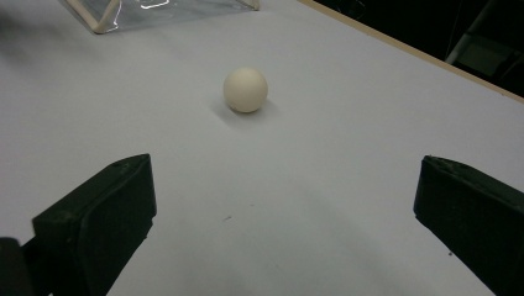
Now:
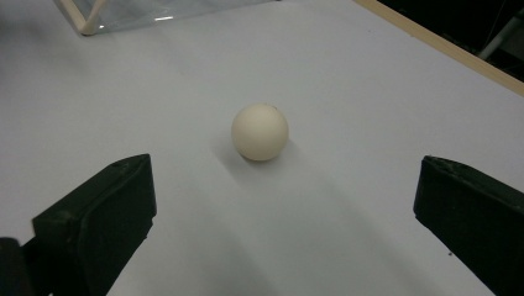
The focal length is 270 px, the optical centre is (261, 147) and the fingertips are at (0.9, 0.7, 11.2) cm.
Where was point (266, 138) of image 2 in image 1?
[250, 93]
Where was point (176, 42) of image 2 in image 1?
[173, 39]
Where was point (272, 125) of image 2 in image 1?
[254, 82]
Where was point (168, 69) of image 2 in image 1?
[169, 56]
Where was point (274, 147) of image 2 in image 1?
[257, 99]
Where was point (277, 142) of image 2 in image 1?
[259, 95]
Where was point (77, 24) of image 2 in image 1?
[90, 24]
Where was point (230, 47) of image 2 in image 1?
[219, 42]
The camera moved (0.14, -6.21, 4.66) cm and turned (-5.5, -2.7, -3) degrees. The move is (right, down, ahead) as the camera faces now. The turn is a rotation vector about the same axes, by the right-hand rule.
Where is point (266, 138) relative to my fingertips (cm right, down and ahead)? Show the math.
Match in image 1: (250, 93)
Lens distortion: small
Without the rotation = (250, 93) rotated by (5.5, 2.7, 3) degrees = (266, 65)
Disparity in y = 65 - 138 = -73 px
Pixels from centre = 65 - 147 = -82 px
Depth = (focal length * move down - pixels from centre * move ahead) / disparity = (270 * (-6.21) - (-82) * 4.66) / (-73) = (-1676.7 - (-382.12)) / (-73) = -1294.58 / (-73) = 17.7 cm
Right of the camera = (x - centre x) * depth / focal length = (266 - 261) * 17.7 / 270 = 0.3 cm
Down from the camera = (y - centre y) * depth / focal length = (138 - 147) * 17.7 / 270 = -0.6 cm
From the fingertips = (right, down, depth) - fingertips = (0.3, -0.6, 17.7) - (0.9, 0.7, 11.2) = (-0.6, -1.3, 6.5) cm
Between the fingers? no
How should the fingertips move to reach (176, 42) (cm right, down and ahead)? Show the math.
Match in image 1: (173, 39)
Lens distortion: small
Without the rotation = (173, 39) rotated by (5.5, 2.7, 3) degrees = (190, 5)
Disparity in y = 5 - 42 = -37 px
Pixels from centre = 5 - 147 = -142 px
Depth = (focal length * move down - pixels from centre * move ahead) / disparity = (270 * (-6.21) - (-142) * 4.66) / (-37) = (-1676.7 - (-661.72)) / (-37) = -1014.98 / (-37) = 27.4 cm
Right of the camera ≈ -8.7 cm
Down from the camera ≈ -10.8 cm
From the fingertips = (right, down, depth) - fingertips = (-8.7, -10.8, 27.4) - (0.9, 0.7, 11.2) = (-9.6, -11.5, 16.2) cm
Between the fingers? no
